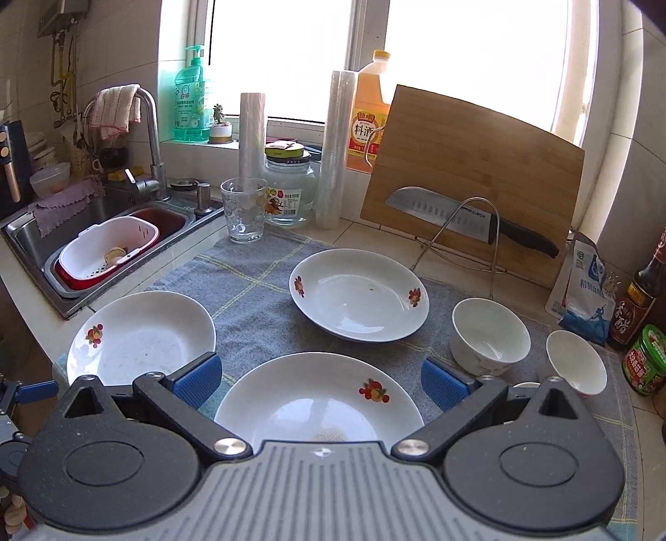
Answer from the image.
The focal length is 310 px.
The surface at x=248, y=326 sits 361 millimetres from the camera.
Of the pair the surface at x=141, y=432 and the surface at x=75, y=208, the one farther out is the surface at x=75, y=208.
From the lens, the surface at x=313, y=369 is about 297 millimetres away.
Ranking the surface at x=397, y=46 and the surface at x=279, y=88 by depth, the farther comes out as the surface at x=279, y=88.
The distance from the camera to the surface at x=201, y=385 is 108 millimetres.
